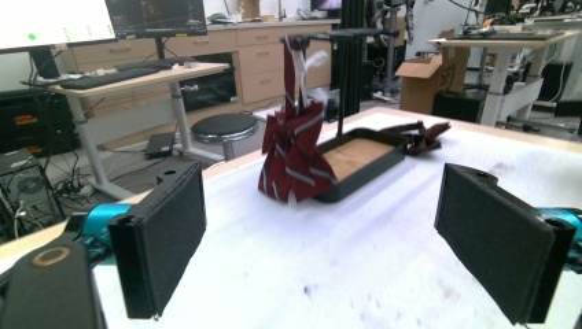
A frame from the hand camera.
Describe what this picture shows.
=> A gripper's two black jaws frame a white tabletop where a dark red striped cloth hangs from a black stand, with desks, monitors and drawers in the room behind.
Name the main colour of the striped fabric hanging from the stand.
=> Dark red
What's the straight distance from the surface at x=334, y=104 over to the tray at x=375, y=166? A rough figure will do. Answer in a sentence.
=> Going straight from the surface at x=334, y=104 to the tray at x=375, y=166 covers 220 cm.
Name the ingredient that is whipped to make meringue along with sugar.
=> Egg whites
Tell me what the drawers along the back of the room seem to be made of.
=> They seem to be made of wood or a wood-look laminate.
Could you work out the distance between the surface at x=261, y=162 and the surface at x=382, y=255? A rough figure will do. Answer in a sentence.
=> The 3D distance between the surface at x=261, y=162 and the surface at x=382, y=255 comes to 26 cm.
